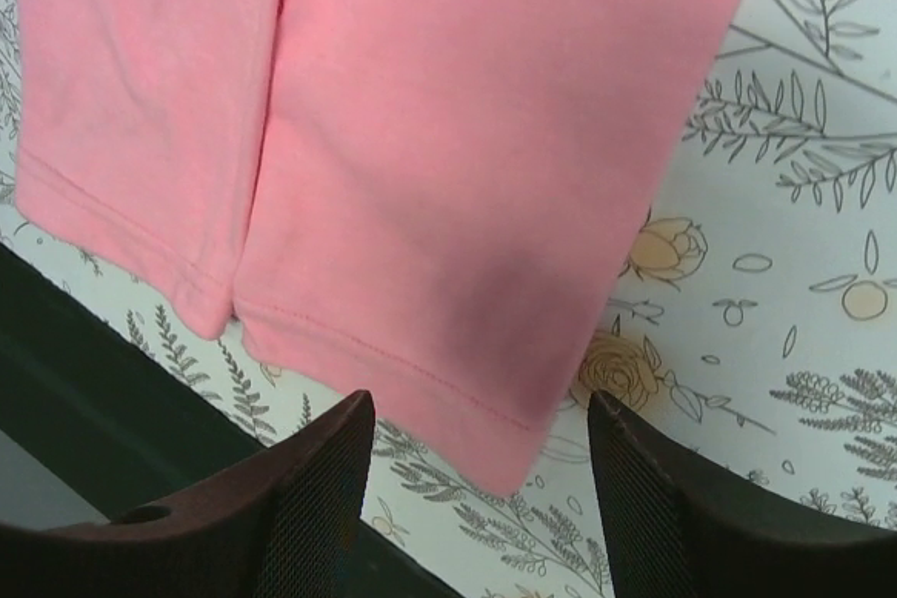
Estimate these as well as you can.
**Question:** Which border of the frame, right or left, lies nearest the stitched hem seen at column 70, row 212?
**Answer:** left

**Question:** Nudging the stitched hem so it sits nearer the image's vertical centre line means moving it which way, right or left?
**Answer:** right

